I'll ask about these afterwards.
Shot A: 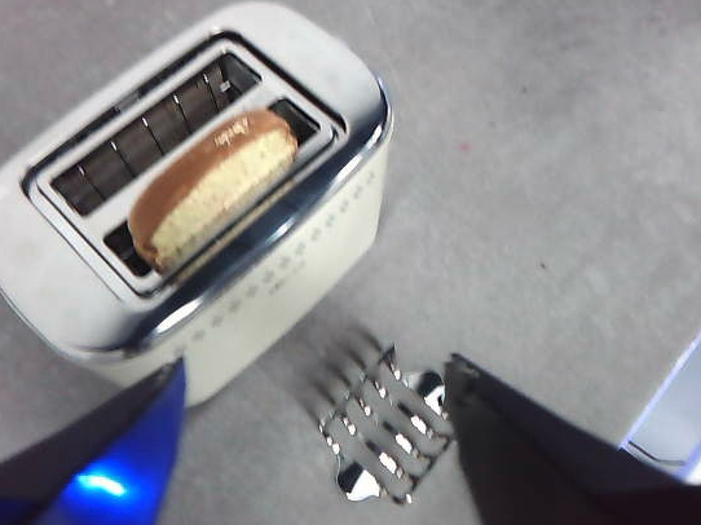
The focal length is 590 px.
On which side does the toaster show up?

left

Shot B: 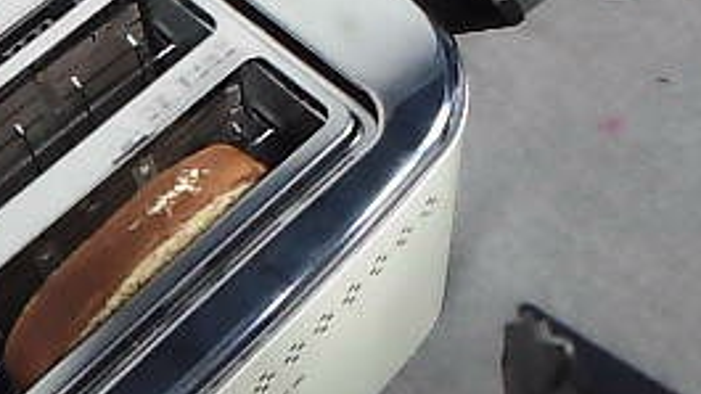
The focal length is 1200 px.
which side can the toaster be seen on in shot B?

left

